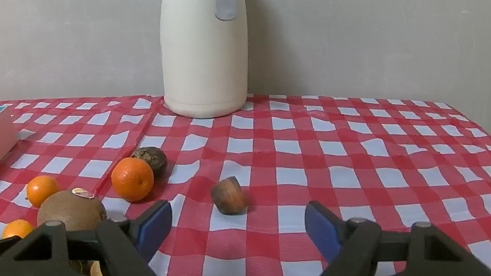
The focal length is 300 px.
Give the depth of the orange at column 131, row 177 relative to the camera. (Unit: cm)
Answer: 24.6 cm
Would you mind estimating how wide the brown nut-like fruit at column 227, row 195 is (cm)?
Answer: 2.4 cm
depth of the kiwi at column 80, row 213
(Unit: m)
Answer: 0.189 m
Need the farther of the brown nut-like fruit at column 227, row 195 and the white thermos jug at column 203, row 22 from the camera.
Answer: the white thermos jug
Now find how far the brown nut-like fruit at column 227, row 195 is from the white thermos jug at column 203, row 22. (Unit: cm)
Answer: 23.6 cm
